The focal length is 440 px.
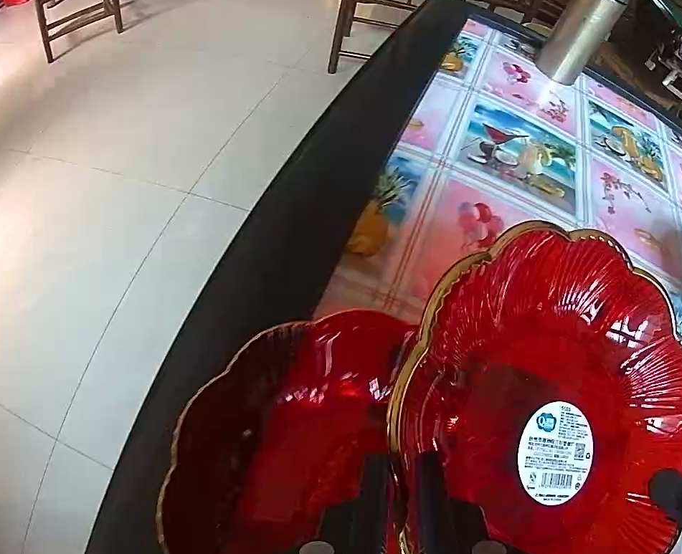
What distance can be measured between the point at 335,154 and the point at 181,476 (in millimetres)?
274

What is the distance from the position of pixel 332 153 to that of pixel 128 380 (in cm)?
89.1

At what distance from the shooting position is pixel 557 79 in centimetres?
51.7

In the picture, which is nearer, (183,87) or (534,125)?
(534,125)

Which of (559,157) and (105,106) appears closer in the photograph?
(559,157)

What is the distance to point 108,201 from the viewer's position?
1.26 meters

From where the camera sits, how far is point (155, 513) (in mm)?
201

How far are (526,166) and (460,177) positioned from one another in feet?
0.28

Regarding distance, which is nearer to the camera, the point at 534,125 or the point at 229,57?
the point at 534,125

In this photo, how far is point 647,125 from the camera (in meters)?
0.52

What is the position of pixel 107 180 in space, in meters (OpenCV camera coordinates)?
(-0.780, -0.346, 1.308)

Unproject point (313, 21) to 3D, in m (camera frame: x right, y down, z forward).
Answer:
(-0.180, -1.335, 2.021)

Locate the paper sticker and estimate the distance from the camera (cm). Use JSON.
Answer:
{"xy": [555, 453], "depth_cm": 16.0}

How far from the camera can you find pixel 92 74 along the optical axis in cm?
162.3

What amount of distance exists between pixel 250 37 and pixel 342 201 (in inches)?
75.86

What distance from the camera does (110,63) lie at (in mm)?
1675

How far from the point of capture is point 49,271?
111.4 cm

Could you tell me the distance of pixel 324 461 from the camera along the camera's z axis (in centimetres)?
21.9
